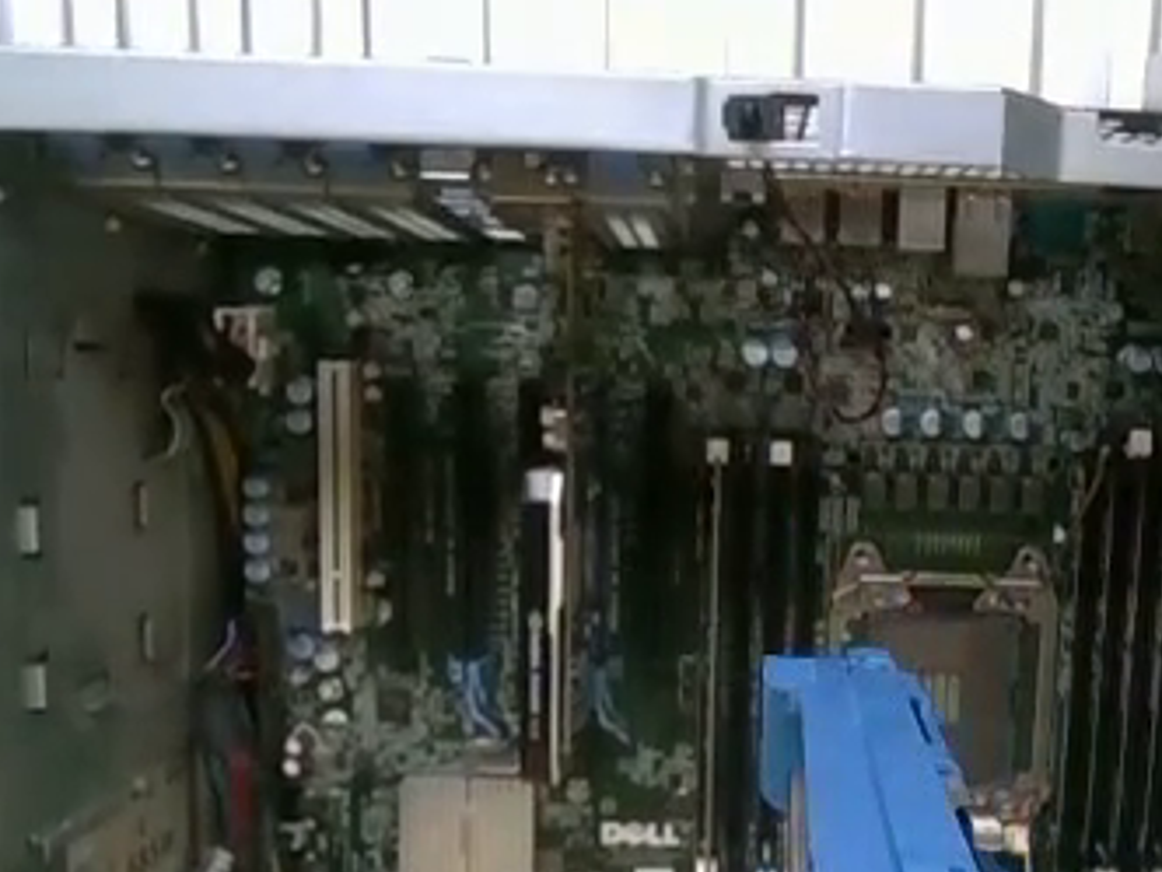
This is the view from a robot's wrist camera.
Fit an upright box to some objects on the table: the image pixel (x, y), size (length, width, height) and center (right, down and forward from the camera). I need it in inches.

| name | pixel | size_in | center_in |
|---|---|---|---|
| black plastic part | [544, 534] | [4.7, 0.9, 2.8] | [-0.3, 1.6, 16.7] |

